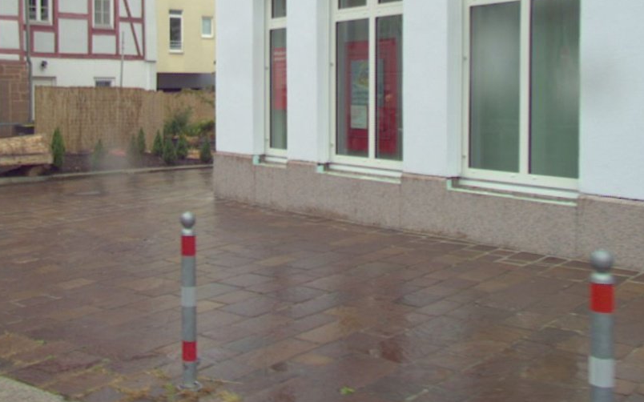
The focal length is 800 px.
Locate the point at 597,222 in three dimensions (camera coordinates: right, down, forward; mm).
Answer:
(2311, 151, 7347)

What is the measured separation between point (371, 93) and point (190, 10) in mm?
29741

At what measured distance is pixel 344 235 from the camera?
9.88m

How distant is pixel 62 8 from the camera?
22.0 m

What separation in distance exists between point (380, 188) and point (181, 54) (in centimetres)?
3003

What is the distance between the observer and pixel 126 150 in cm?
1795

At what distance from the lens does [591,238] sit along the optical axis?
7358mm

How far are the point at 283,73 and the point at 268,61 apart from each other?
12.3 inches

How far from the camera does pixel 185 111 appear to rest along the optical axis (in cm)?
2828

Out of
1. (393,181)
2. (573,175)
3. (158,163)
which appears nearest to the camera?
(573,175)

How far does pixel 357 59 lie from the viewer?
10144 mm

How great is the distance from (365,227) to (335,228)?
23.3 inches

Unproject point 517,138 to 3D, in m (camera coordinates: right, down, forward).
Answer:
(1.96, -0.63, 8.52)

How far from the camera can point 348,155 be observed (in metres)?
10.1

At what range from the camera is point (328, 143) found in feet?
33.6

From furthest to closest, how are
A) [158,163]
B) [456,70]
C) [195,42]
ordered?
1. [195,42]
2. [158,163]
3. [456,70]

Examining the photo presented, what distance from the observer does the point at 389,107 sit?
9748 millimetres

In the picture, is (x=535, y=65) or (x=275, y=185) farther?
(x=275, y=185)

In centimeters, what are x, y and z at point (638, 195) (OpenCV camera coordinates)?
(254, -7, 703)

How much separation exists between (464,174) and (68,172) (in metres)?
9.07

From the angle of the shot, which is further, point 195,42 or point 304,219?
point 195,42

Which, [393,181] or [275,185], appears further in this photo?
[275,185]

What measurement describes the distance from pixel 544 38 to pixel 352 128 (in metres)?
2.74
